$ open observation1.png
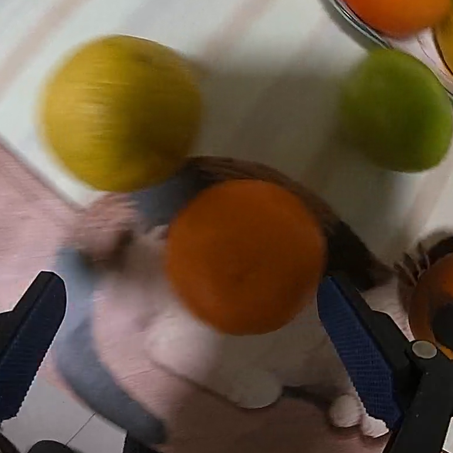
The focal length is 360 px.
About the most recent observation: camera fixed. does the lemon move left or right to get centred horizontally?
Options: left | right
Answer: right
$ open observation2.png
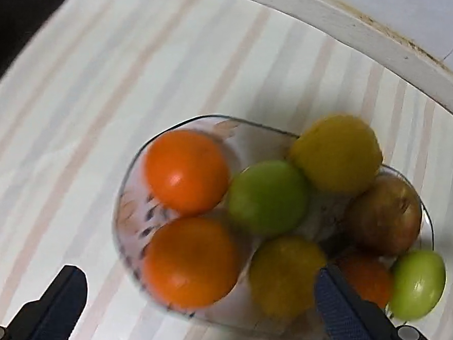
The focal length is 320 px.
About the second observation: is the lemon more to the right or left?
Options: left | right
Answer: right
